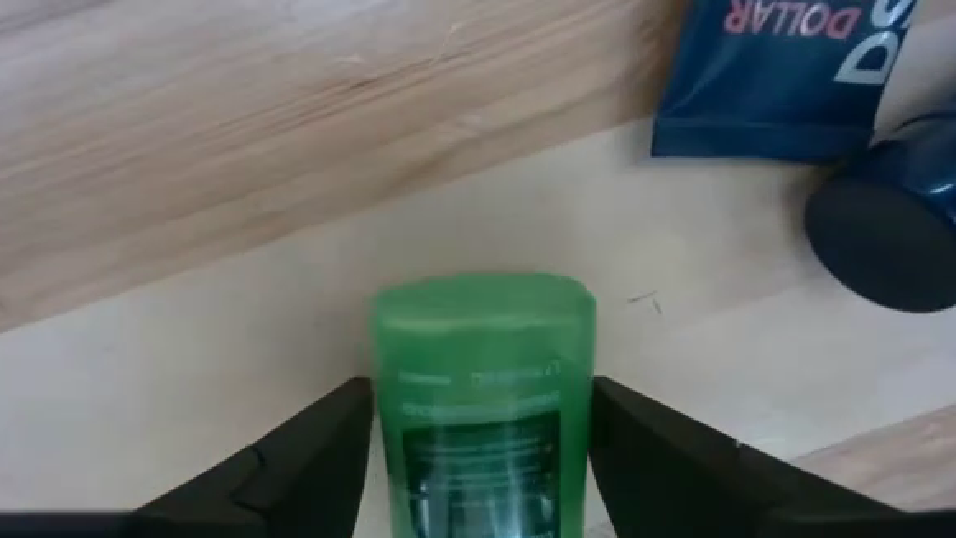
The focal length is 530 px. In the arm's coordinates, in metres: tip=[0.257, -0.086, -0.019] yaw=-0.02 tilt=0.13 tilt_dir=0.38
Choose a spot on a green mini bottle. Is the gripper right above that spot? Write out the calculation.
Green mini bottle: pixel (482, 445)
Going straight down, the gripper lands at: (482, 394)
Error right in the image ≈ -0.005 m
Error up in the image ≈ 0.005 m (as if seen from straight overhead; perspective puts the point's pixel below the landing spot)
Image right, in the arm's axes = (cos(yaw), sin(yaw)) = (cos(-0.02), sin(-0.02)) = (1.000, -0.020)
Image up, in the arm's axes = (-sin(yaw), cos(yaw)) = (0.020, 1.000)
Move = error right * image right + error up * image up = -0.005 * (1.000, -0.020) + 0.005 * (0.020, 1.000) = (-0.005, 0.005) m
New position = tip + move = (0.257, -0.086) + (-0.005, 0.005) = (0.252, -0.081) m
Distance to move = sqrt((-0.005)^2 + 0.005^2) = 0.007 m
Lined up (within 0.02 m)? 0.007 < 0.02, so yes
